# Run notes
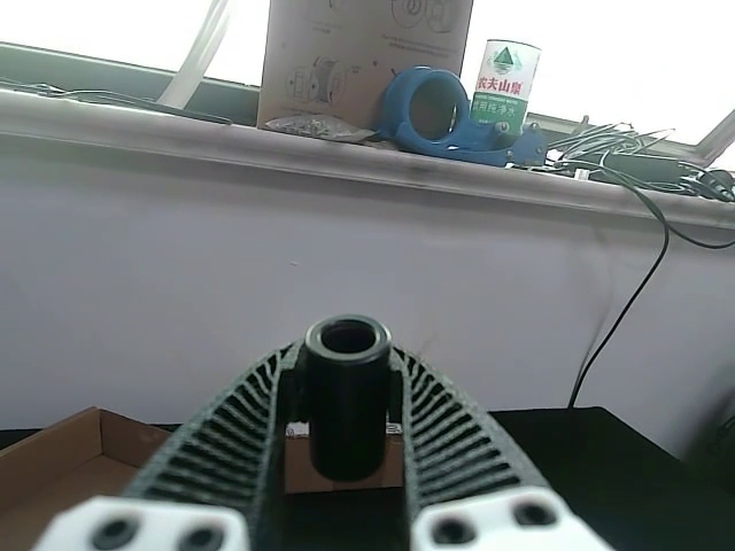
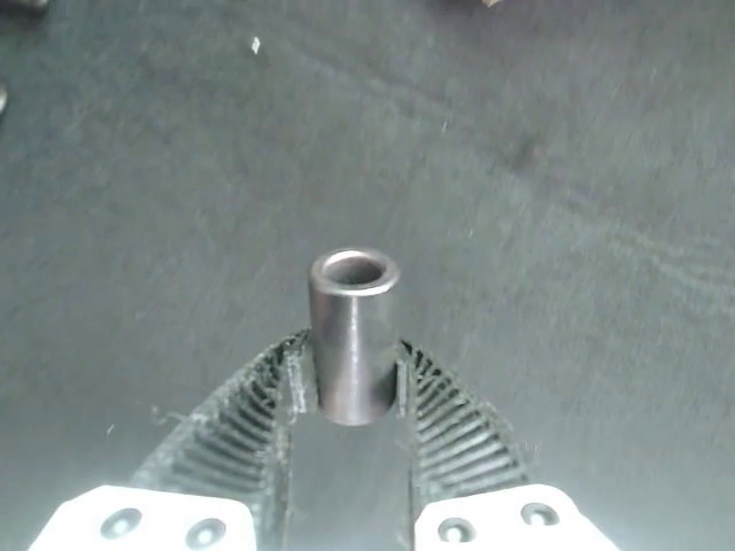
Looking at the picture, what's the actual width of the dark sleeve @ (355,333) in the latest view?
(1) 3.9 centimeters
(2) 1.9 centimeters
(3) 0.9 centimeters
2
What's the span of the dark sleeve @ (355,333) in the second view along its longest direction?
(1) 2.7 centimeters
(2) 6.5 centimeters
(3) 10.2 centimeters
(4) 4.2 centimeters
4
